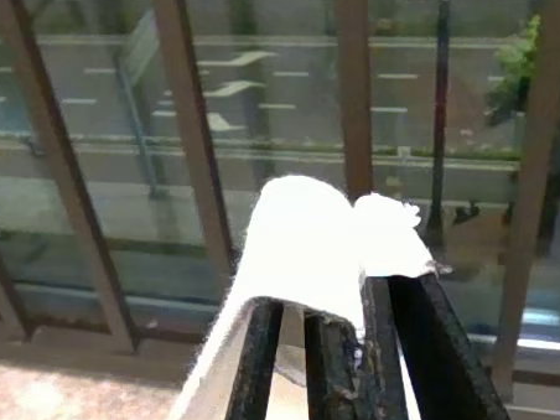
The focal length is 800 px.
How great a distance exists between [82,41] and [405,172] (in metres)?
0.282

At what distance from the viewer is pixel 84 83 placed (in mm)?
680

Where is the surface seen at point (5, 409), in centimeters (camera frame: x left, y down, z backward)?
(31.0, 22.6, -89.2)

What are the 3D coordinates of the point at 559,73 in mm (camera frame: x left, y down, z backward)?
(-189, -92, -550)

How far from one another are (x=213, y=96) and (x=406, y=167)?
0.168 m

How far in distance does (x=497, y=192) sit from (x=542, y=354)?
0.661 ft

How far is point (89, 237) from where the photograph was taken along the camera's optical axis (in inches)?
30.69

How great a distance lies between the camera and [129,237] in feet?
2.662

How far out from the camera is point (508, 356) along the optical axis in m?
0.711

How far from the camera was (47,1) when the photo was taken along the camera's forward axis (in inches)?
24.68

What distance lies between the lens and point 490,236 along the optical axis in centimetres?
68.9

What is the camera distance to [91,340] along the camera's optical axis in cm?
88.1

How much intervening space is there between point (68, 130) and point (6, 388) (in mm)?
361

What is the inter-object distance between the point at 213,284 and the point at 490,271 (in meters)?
0.277

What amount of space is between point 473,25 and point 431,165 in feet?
0.422

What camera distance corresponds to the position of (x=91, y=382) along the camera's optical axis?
2.945 feet

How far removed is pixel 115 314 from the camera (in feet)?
2.763

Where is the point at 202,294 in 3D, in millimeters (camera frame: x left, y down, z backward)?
(83, 91, -855)
